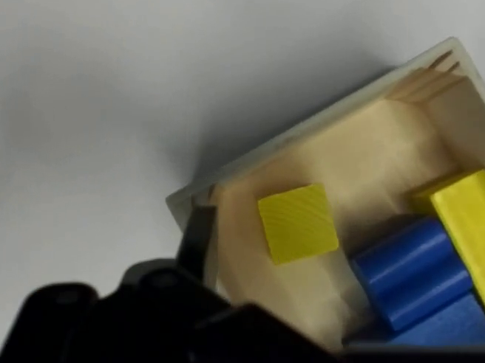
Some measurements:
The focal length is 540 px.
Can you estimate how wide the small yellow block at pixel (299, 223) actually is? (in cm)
3.1 centimetres
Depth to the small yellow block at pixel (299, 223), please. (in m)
0.239 metres
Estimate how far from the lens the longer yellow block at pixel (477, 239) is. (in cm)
23.5 centimetres
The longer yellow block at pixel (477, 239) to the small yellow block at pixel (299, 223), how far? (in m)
0.077 metres
